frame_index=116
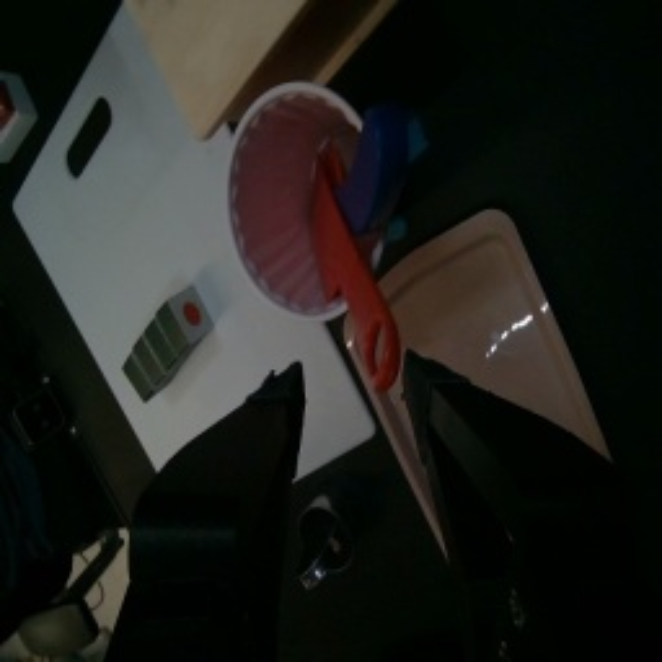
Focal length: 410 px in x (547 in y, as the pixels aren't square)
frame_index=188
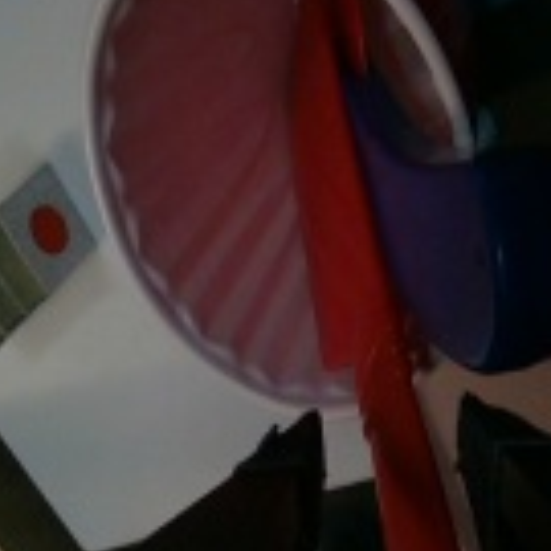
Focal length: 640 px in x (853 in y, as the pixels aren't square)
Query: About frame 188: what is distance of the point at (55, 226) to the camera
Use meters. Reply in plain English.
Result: From the look of it, the point at (55, 226) is 0.313 m from the camera.
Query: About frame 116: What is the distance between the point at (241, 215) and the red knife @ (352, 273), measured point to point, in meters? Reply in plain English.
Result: Going straight from the point at (241, 215) to the red knife @ (352, 273) covers 0.088 m.
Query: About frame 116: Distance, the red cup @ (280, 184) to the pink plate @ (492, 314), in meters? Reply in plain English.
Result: The direct distance between the red cup @ (280, 184) and the pink plate @ (492, 314) works out to 0.169 m.
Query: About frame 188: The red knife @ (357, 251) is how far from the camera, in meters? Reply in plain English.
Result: The range from the camera to the red knife @ (357, 251) is 0.156 m.
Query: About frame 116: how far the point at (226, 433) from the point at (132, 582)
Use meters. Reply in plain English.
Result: Measured in 3D, the distance from the point at (226, 433) to the point at (132, 582) is 0.031 m.
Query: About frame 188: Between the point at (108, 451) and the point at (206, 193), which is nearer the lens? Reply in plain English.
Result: The nearer to the camera, of the point at (206, 193) and the point at (108, 451), is the point at (206, 193).
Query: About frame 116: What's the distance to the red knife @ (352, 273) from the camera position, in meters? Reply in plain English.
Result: The red knife @ (352, 273) lies at roughly 0.199 m from the camera.
